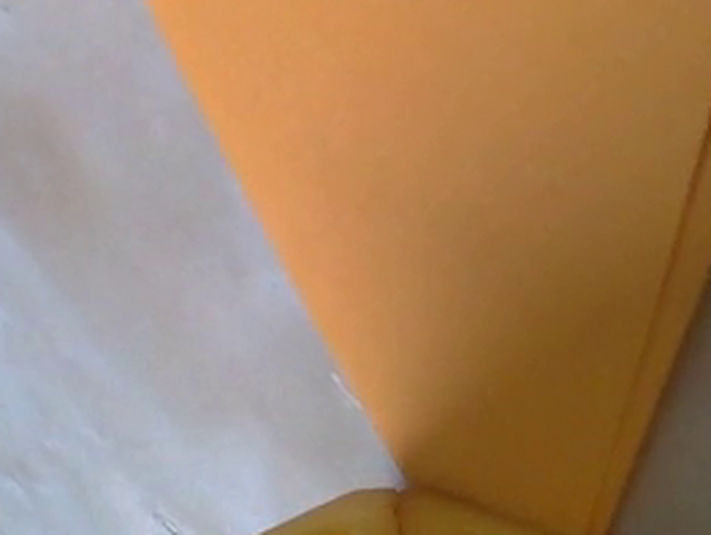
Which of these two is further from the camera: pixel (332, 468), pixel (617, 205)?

Pixel (332, 468)

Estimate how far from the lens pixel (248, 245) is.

9.4 centimetres

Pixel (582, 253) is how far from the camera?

7.0 centimetres

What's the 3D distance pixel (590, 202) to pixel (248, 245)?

3.6 centimetres

